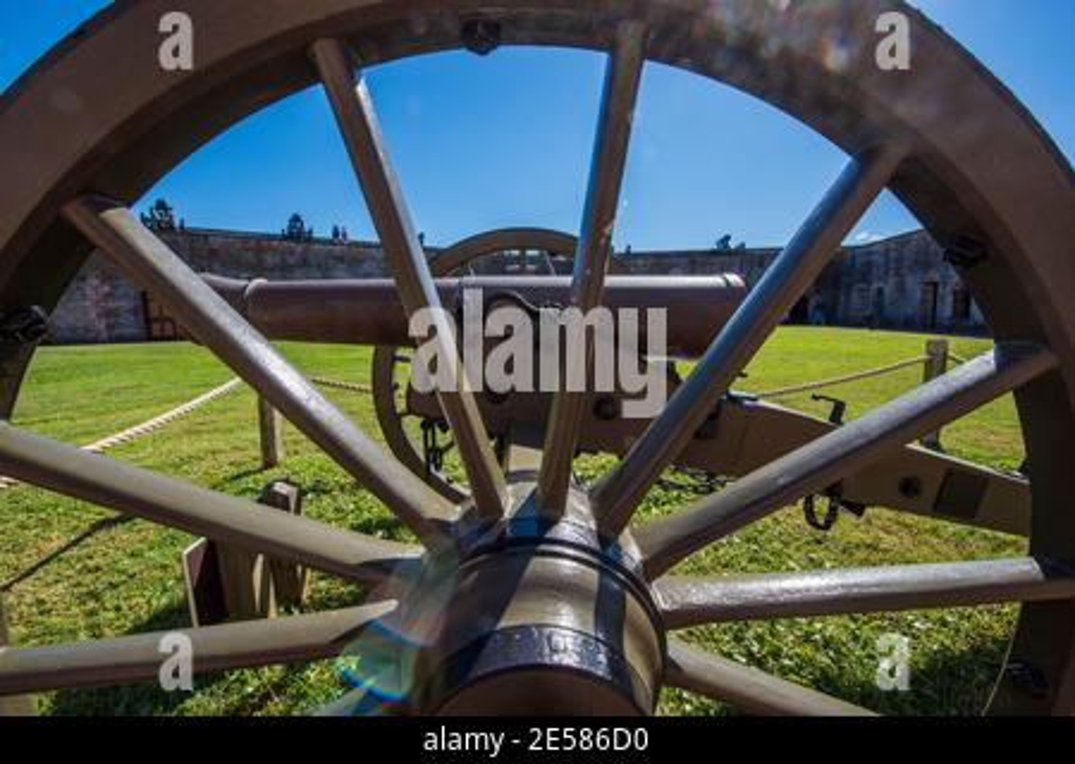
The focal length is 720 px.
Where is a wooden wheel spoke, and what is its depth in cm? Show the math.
Pixel: (596, 251)
Edges: (548, 509), (634, 22)
Size in the image = √((634 − 548)² + (509 − 22)²) = 495 px
Real size ≈ 47.2 cm
Distance = focal length × real size ÷ size in the image = 720 × 47.2 ÷ 495 = 68.7 cm
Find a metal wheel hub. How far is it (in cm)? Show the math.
Pixel: (545, 624)
Edges: (419, 660), (653, 600)
Size in the image = √((653 − 419)² + (660 − 600)²) = 242 px
Real size ≈ 21.9 cm
Distance = focal length × real size ÷ size in the image = 720 × 21.9 ÷ 242 = 65.2 cm
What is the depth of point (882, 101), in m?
0.683
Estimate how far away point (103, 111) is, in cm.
66.9
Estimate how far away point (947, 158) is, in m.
0.696
